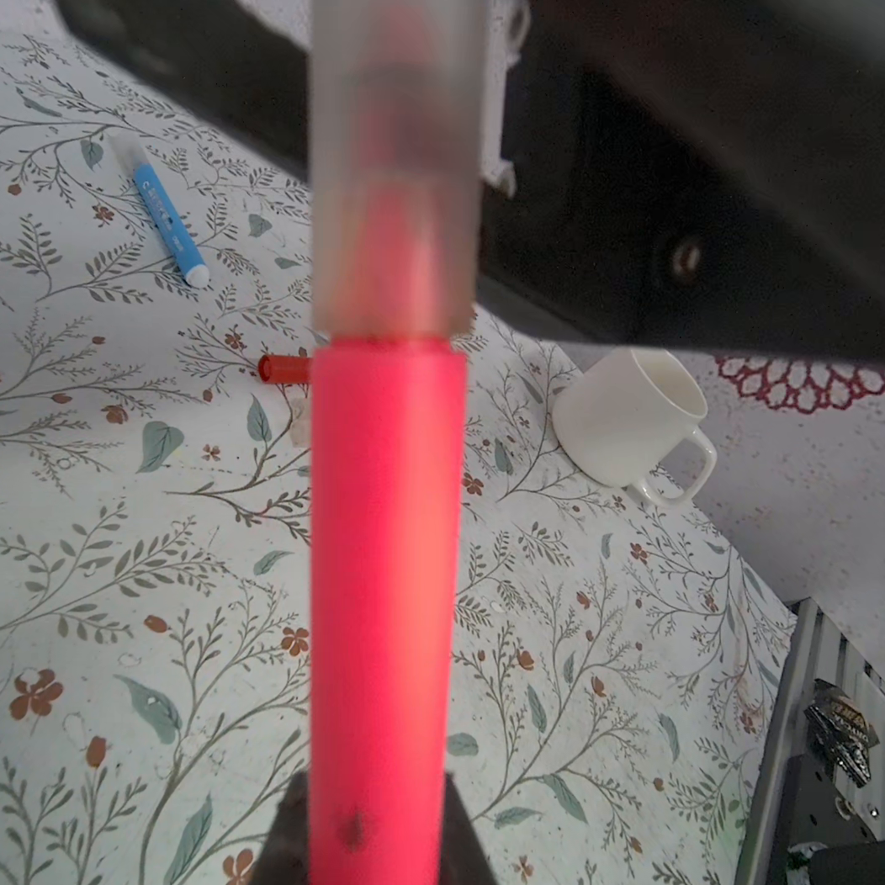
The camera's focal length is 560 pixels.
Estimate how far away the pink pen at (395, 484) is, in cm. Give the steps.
Physical span: about 1.4 cm
Edge pixels: (312, 482), (459, 486)
Span in the image = sqrt((459 - 312)^2 + (486 - 482)^2) = 147 px
Depth = focal length * physical span / span in the image = 560 * 1.4 / 147 = 5.3 cm
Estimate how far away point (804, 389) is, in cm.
51.7
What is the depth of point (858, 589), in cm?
53.4
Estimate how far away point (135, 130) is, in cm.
42.5
